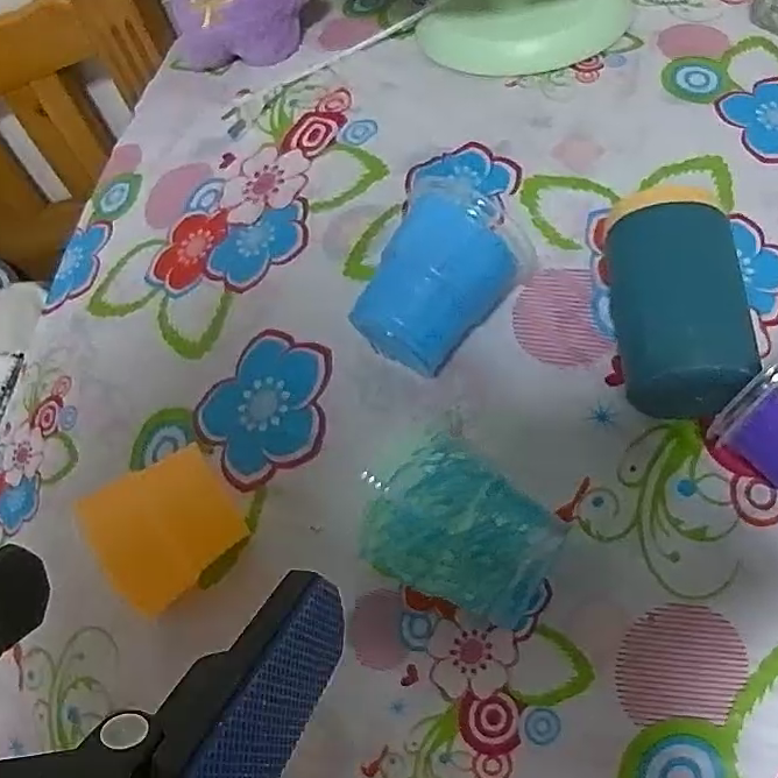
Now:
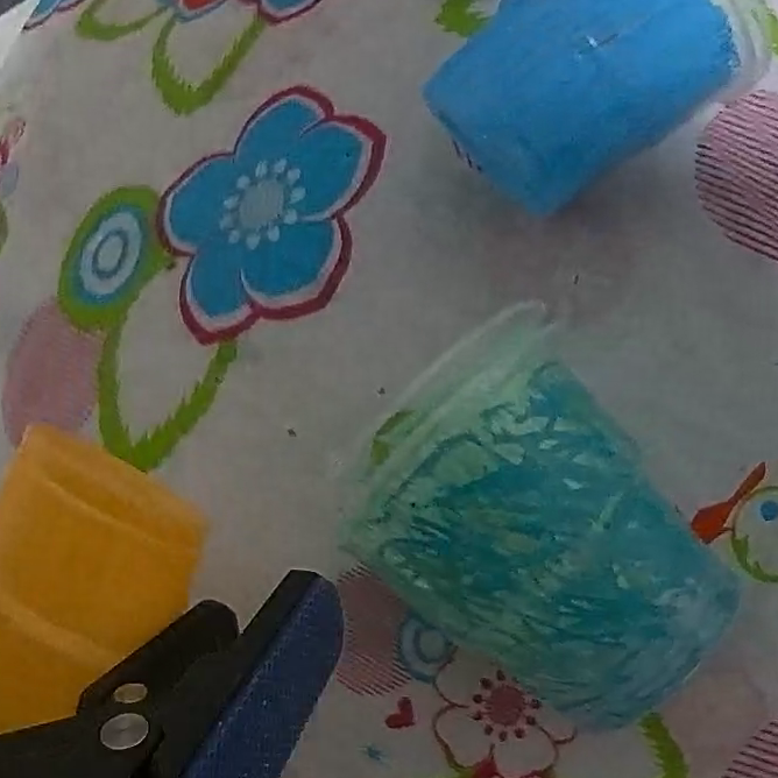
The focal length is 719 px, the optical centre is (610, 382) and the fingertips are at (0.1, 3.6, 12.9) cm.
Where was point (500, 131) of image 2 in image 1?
[397, 333]
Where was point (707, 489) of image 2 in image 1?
[558, 499]
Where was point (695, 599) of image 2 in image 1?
[563, 559]
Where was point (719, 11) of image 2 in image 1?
[498, 236]
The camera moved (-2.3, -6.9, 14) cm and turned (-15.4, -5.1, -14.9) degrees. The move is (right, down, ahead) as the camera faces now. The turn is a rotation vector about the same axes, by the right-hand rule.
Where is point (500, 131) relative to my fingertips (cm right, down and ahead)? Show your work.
Match in image 1: (397, 333)
Lens distortion: too large to triangulate
Depth by eye ≈ 17.0 cm
Right of the camera ≈ -2.7 cm
Down from the camera ≈ -6.3 cm
From the fingertips = (right, down, depth) - fingertips = (-2.7, -6.3, 17.0) - (0.1, 3.6, 12.9) = (-2.8, -9.9, 4.1) cm
Is that point where the fingertips would close? no
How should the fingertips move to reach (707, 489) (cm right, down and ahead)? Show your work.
Match in image 1: (558, 499)
Lens distortion: small
Corrected for the turn = (558, 499) rotated by (15.4, 5.1, 14.9) degrees = (619, 298)
Shift in y = 298 - 489 = -191 px
Pixels from centre = 298 - 382 = -84 px
Depth = (focal length × move down - pixels from centre × move ahead) / shift = (719 × (-6.9) - (-84) × 14) / (-191) = (-4961.1 - (-1176)) / (-191) = -3785.1 / (-191) = 19.8 cm
Right of the camera = (x - centre x) × depth / focal length = (707 - 610) × 19.8 / 719 = 2.7 cm
Down from the camera = (y - centre y) × depth / focal length = (489 - 382) × 19.8 / 719 = 2.9 cm
From the fingertips = (right, down, depth) - fingertips = (2.7, 2.9, 19.8) - (0.1, 3.6, 12.9) = (2.6, -0.7, 6.9) cm
Is that point where the fingertips would close? no
